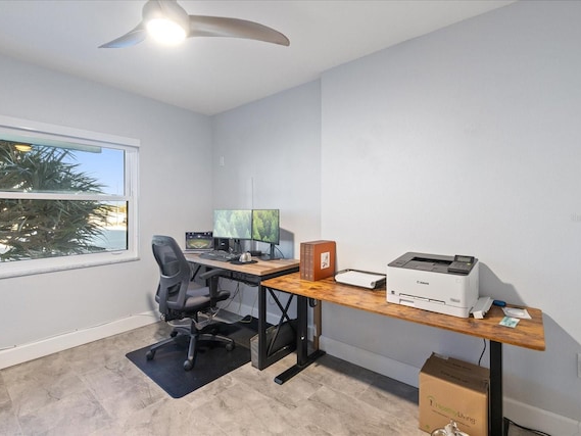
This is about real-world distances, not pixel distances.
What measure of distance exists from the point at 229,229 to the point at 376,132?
1.76 meters

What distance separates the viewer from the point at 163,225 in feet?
10.8

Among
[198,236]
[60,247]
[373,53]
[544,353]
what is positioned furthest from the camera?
[198,236]

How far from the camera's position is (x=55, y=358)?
2.37 meters

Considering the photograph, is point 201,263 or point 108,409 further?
point 201,263

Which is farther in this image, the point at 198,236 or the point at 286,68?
the point at 198,236

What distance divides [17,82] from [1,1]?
0.88m

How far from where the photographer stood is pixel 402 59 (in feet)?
6.89

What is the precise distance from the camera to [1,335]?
87.6 inches

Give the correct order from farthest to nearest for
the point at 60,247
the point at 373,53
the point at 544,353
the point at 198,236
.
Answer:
the point at 198,236
the point at 60,247
the point at 373,53
the point at 544,353

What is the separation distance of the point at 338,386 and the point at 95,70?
3.23 metres

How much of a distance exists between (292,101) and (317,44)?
825 millimetres

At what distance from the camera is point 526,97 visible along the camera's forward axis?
1.69 metres

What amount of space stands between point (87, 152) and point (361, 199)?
264 cm

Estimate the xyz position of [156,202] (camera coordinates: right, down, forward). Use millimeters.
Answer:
(-1510, -173, 3214)

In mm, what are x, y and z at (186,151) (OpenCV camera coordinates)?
(-1273, -810, 3488)

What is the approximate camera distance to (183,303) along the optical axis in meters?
2.29

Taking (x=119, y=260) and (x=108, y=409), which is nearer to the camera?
(x=108, y=409)

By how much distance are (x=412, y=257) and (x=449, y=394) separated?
758 millimetres

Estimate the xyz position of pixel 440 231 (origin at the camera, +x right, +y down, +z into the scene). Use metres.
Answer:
(1.01, 0.09, 1.98)

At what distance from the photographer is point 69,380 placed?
208cm

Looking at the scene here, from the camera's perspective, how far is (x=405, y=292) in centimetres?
170

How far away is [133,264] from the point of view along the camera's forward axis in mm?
3020
